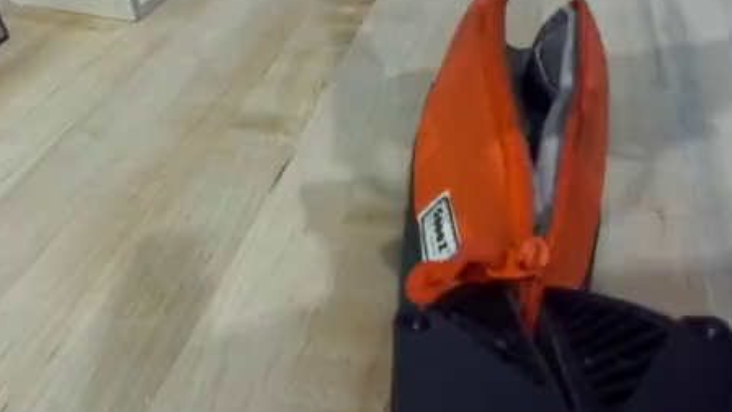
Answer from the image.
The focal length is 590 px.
Q1. How far away does the point at column 180, row 314 sit from the point where this was shot?
A1. about 27.1 centimeters

Q2. Along the viewing direction, how far away is the point at column 378, row 349?
A2. about 25.7 centimeters

Q3. Relative to the camera, is the point at column 577, row 107 farther off than the point at column 213, row 331? (Y/N)
A3. N

Q4. Which object lies further away from the lens, the point at column 290, row 381 or the point at column 357, row 187?
A4. the point at column 357, row 187

